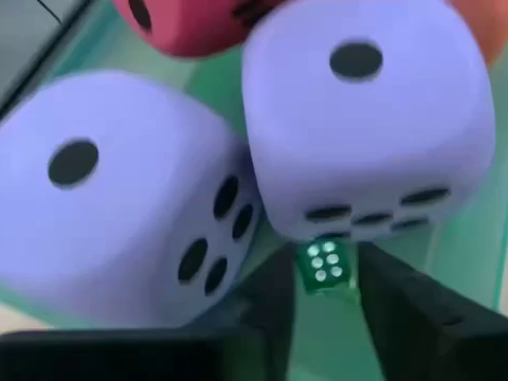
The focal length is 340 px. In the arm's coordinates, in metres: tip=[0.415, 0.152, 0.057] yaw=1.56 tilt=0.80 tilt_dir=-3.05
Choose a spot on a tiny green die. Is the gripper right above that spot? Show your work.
Tiny green die: at (322, 264)
Spot straight below the gripper: (325, 253)
Offset right in the picture ≈ -0.001 m
Offset up in the picture ≈ -0.004 m
Picture right, in the arm's axes = (cos(yaw), sin(yaw)) = (cos(1.56), sin(1.56)) = (0.011, 1.000)
Picture up, in the arm's axes = (-sin(yaw), cos(yaw)) = (-1.000, 0.011)
Move = offset right × picture right + offset up × picture up = -0.001 × (0.011, 1.000) + (-0.004) × (-1.000, 0.011) = (0.004, -0.001) m
New position = tip + move = (0.415, 0.152) + (0.004, -0.001) = (0.419, 0.151) m
Length of the move = √(0.004² + (-0.001)²) = 0.004 m
Lined up (within 0.02 m)? 0.004 < 0.02, so yes
